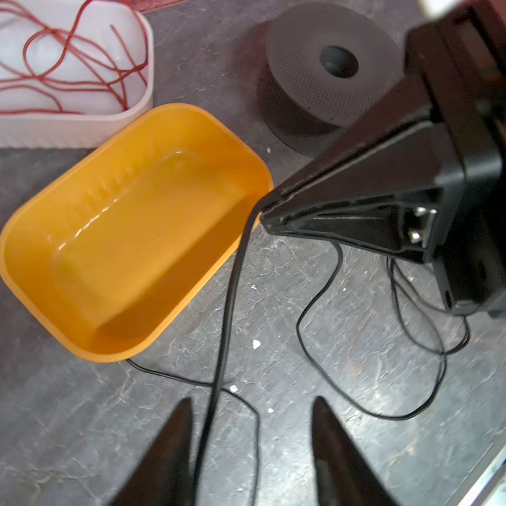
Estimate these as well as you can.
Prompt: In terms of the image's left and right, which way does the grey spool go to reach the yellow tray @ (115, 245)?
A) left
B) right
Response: A)

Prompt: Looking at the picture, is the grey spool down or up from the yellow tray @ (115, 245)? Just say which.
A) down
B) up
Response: B)

